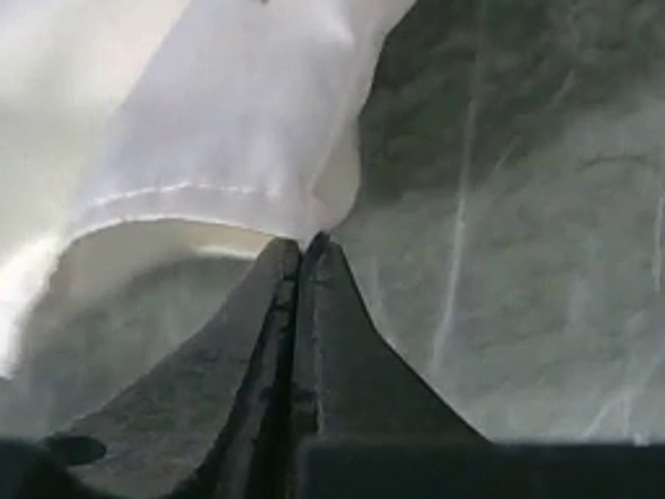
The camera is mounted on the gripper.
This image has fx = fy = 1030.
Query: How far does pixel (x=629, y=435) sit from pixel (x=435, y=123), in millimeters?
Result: 126
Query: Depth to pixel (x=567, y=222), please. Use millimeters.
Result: 335
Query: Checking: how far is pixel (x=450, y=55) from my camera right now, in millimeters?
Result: 365
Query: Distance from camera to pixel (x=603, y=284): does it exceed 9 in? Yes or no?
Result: Yes.
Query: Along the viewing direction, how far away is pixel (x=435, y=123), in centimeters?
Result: 37.1
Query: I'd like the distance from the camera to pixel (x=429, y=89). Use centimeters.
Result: 37.2
